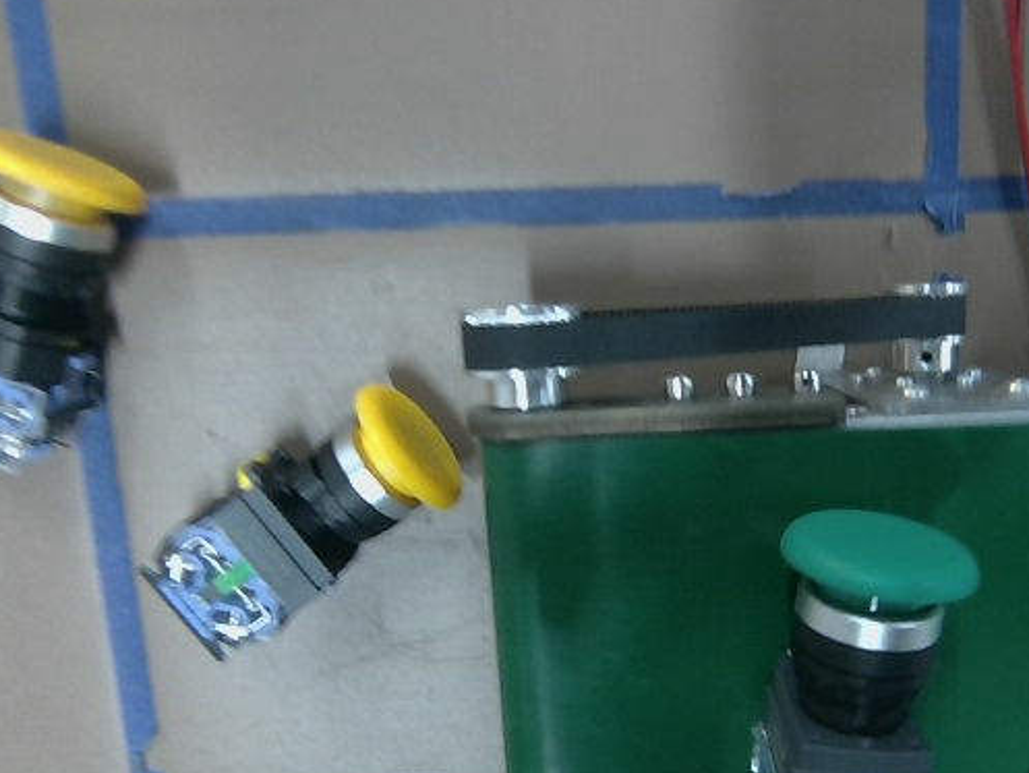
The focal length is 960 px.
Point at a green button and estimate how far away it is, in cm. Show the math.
Position in the image: (860, 554)
Edge pixels: (785, 560), (974, 560)
Size in the image = 974 − 785 = 189 px
True size ≈ 3.9 cm
Distance from the camera = focal length × true size / size in the image = 960 × 3.9 / 189 = 19.8 cm
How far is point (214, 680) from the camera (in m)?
0.28
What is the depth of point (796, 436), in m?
0.21
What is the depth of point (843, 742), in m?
0.20
